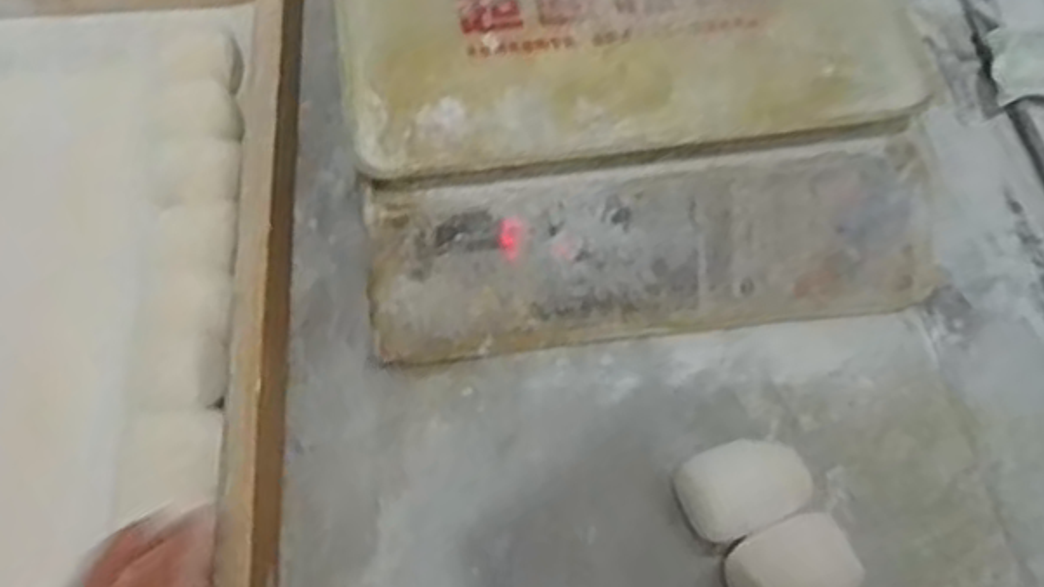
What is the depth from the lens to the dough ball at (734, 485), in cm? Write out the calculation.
Edges: (683, 514), (802, 458)
True span across the line of sight: about 7.2 cm
Span in the image = sqrt((802 - 683)^2 + (514 - 458)^2) = 132 px
Focal length: about 1040 px
Depth = focal length * true span / span in the image = 1040 * 7.2 / 132 = 56.7 cm
